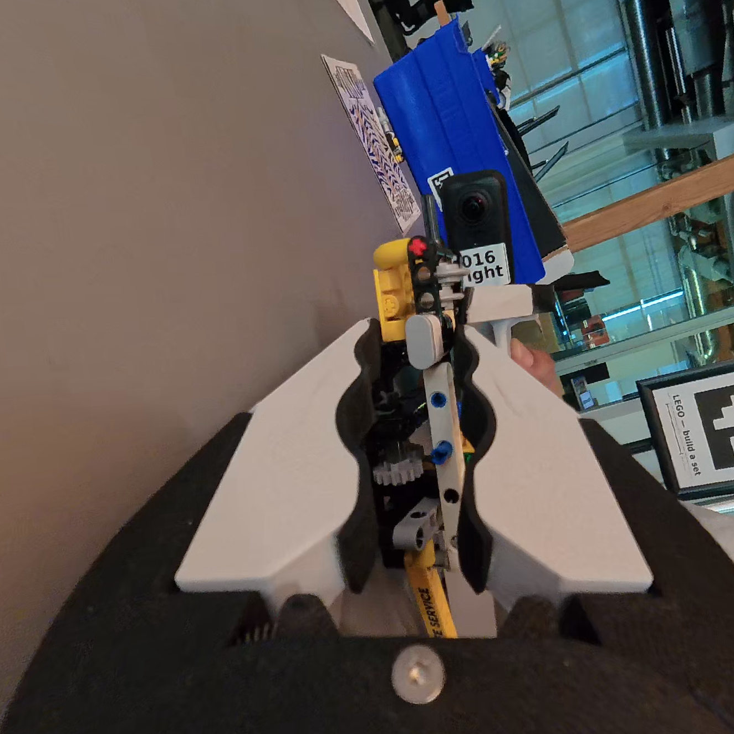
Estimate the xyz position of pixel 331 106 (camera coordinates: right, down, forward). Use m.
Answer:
(-0.021, -0.187, 0.328)

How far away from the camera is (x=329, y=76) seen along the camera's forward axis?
1.137 feet

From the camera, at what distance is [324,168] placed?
277mm

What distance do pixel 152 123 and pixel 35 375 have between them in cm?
9.8

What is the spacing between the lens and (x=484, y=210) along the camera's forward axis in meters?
0.295

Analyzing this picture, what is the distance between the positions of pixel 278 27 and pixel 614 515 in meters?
0.330

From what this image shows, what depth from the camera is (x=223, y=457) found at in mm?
88

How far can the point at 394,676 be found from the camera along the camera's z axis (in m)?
0.050

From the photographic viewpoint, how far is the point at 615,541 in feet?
0.210

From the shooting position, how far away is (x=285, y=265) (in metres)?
0.200

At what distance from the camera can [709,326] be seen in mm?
3444

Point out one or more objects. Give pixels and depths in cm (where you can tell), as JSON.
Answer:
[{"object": "light grey beam", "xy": [443, 419], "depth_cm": 13.6}, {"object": "grey bench", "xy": [95, 183], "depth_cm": 13.0}, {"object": "patterned card", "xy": [371, 137]}]

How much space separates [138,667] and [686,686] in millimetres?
66

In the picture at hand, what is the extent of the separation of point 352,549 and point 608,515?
0.138ft

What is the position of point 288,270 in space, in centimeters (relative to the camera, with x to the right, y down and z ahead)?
(-3.1, -4.2, 20.1)
